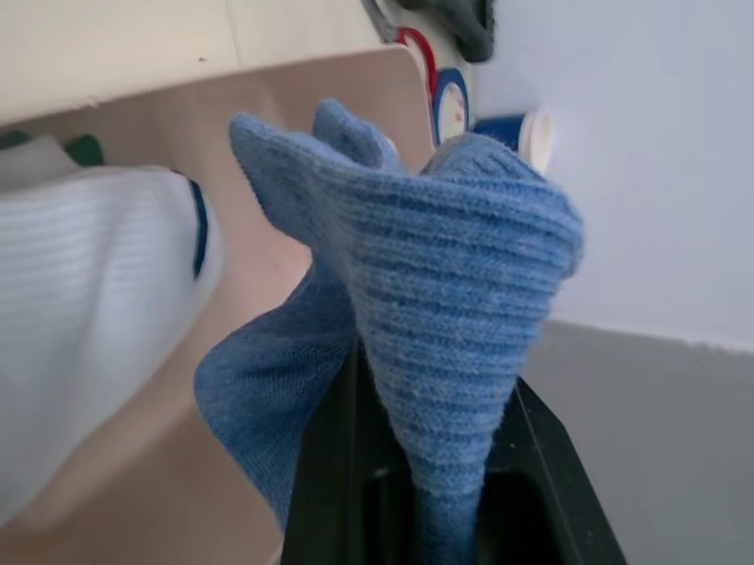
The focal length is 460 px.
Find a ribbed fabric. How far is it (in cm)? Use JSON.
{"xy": [451, 258], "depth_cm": 5.3}
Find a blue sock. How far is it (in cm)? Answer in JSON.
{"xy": [263, 381], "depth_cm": 10.2}
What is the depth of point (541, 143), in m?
0.56
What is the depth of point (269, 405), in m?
0.10
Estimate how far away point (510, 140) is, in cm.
53.5
